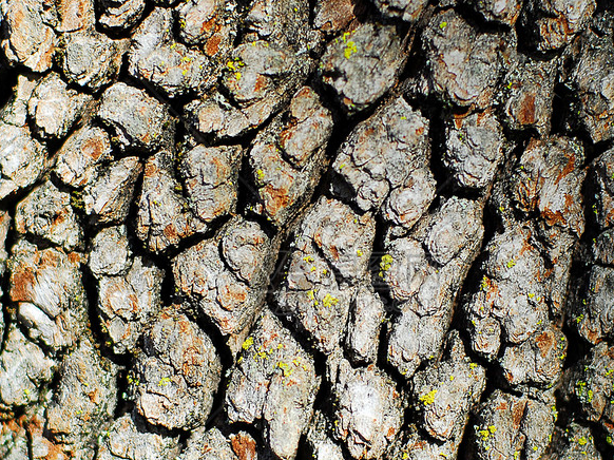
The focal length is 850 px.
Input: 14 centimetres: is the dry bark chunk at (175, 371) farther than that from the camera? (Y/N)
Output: Y
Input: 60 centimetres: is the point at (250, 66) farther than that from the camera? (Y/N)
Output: N
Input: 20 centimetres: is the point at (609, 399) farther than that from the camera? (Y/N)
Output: Y
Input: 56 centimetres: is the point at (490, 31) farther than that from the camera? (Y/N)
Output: N
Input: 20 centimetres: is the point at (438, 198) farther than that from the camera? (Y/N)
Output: Y
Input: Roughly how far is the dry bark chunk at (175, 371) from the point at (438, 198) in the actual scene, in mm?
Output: 113 millimetres
